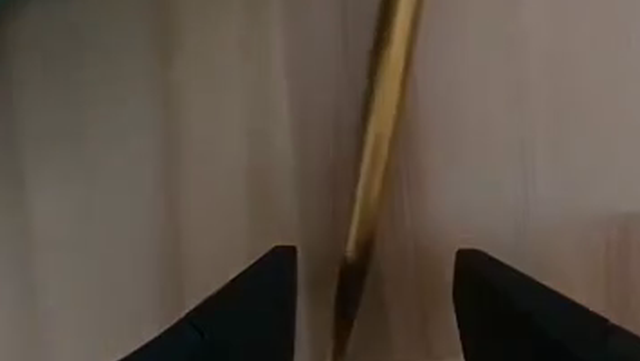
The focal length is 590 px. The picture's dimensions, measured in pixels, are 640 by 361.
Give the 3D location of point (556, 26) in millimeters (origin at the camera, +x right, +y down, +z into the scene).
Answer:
(46, -30, 113)

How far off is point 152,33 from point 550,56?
0.078m

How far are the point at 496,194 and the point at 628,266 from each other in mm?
29

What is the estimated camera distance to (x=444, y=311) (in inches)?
4.43

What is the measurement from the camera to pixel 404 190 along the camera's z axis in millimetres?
113

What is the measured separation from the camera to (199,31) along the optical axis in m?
0.115

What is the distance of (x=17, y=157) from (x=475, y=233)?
0.091m

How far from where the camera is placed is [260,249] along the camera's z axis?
0.114 metres

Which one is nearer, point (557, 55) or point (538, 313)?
point (538, 313)

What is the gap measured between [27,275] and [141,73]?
0.046 meters

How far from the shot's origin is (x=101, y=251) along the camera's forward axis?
0.115m

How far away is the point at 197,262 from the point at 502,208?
2.37 inches

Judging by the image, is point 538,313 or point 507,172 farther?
point 507,172

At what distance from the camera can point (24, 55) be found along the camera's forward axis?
11.6 centimetres

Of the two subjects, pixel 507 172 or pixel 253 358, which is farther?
pixel 507 172

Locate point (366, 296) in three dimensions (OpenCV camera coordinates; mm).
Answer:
(9, 23, 113)

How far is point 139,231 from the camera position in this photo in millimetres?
115

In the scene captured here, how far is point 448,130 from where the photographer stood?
0.371ft

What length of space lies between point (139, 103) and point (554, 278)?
0.288 feet

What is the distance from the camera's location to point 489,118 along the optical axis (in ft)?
0.370

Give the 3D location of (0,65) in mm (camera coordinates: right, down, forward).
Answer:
(-63, -23, 116)
